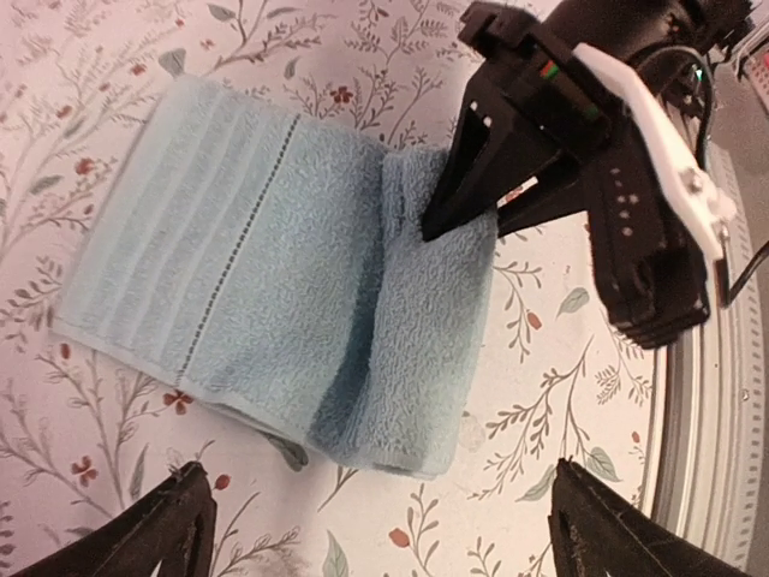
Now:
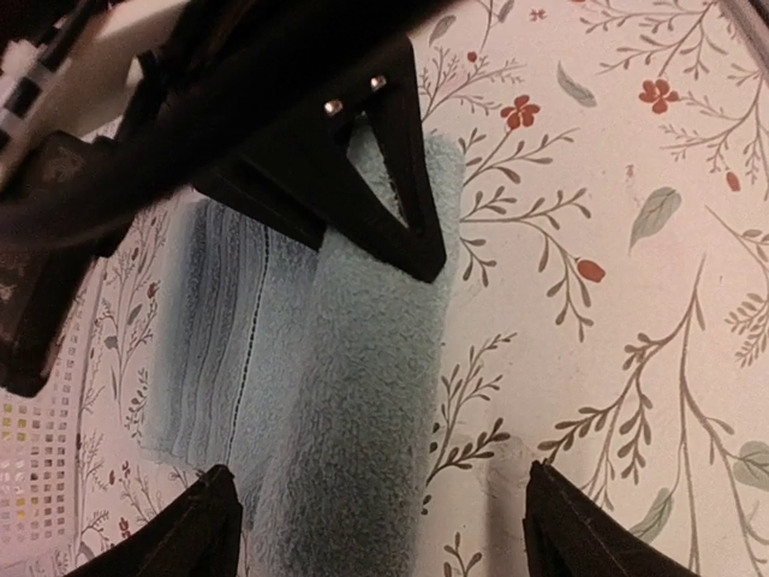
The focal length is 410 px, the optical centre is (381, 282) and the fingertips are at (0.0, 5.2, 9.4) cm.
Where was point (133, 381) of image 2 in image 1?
[25, 268]
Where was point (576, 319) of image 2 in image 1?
[520, 347]
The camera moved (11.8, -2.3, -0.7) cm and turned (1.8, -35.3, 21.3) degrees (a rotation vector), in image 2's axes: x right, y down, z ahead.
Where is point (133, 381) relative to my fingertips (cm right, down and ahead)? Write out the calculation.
Same point in image 1: (25, 268)
Lens distortion: too large to triangulate
Depth by eye: about 24.2 cm
Right of the camera: about -17.0 cm
Down from the camera: about 6.8 cm
From the fingertips = (right, down, depth) - fingertips = (-17.0, 6.8, 24.2) - (0.0, 5.2, 9.4) = (-17.0, 1.6, 14.8) cm
Between the fingers? no
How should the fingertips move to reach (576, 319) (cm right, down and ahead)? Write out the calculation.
Same point in image 1: (520, 347)
Lens distortion: large, but it mostly cancels out here
With the camera's turn undone = (520, 347) rotated by (-1.8, 35.3, -21.3) degrees = (974, 247)
Parallax in x = 974 - 576 = 398 px
Pixels from centre = 974 - 381 = 593 px
Depth = (focal length * move right - pixels from centre * move ahead) / parallax = (410 * 11.8 - 593 * (-0.7)) / 398 = (4838 - (-415.1)) / 398 = 5253.1 / 398 = 13.2 cm
Right of the camera: about 6.8 cm
Down from the camera: about 1.3 cm
From the fingertips = (right, down, depth) - fingertips = (6.8, 1.3, 13.2) - (0.0, 5.2, 9.4) = (6.8, -3.9, 3.8) cm
Between the fingers? no
